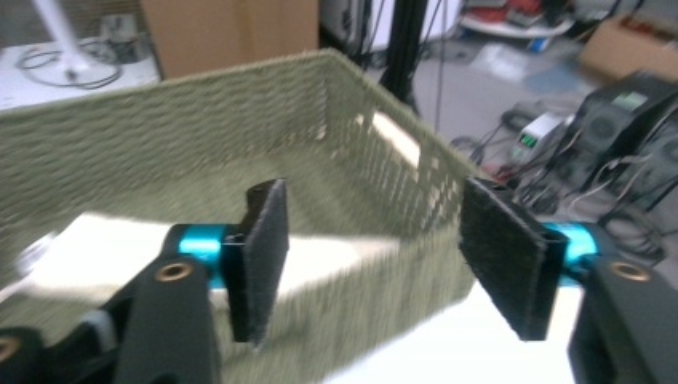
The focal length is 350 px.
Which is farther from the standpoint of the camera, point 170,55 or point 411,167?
point 170,55

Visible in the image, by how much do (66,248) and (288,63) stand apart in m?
0.268

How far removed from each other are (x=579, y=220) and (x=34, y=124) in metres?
1.523

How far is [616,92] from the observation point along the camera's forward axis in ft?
4.014

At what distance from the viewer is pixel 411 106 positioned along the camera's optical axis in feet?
4.269

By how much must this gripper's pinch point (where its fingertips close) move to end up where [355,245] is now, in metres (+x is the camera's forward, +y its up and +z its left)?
(0.210, -0.044, -0.007)

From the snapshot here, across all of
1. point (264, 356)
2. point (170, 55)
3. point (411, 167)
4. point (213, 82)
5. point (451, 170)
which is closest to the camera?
point (264, 356)

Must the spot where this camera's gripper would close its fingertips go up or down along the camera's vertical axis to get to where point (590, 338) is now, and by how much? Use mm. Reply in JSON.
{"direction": "down", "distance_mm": 21}

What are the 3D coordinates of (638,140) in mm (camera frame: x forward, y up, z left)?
(1259, 188, -1096)

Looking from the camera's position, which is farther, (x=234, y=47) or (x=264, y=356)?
(x=234, y=47)

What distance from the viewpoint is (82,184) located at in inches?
13.21

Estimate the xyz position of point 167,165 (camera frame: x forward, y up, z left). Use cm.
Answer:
(36.6, 2.7, 18.1)

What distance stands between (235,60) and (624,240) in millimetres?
1731

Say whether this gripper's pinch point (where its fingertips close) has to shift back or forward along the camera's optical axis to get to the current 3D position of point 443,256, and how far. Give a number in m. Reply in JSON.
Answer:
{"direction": "forward", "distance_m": 0.109}

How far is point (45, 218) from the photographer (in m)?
0.336

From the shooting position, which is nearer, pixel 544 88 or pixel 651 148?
pixel 651 148

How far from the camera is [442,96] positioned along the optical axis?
6.256 feet

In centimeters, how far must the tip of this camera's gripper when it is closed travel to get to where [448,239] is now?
11.2

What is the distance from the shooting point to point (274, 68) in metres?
0.356

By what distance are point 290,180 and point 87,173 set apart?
0.646 feet

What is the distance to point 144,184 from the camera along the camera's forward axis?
36.8 cm

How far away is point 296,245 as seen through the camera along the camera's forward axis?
0.324 meters

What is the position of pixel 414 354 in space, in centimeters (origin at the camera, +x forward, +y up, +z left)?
(27.2, -12.8, -6.0)

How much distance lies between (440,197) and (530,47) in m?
2.640

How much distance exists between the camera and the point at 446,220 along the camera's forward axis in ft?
0.917

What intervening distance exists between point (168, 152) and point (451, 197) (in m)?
0.281

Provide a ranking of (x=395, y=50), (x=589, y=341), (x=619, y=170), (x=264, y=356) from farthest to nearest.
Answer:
(x=619, y=170) > (x=395, y=50) > (x=264, y=356) > (x=589, y=341)
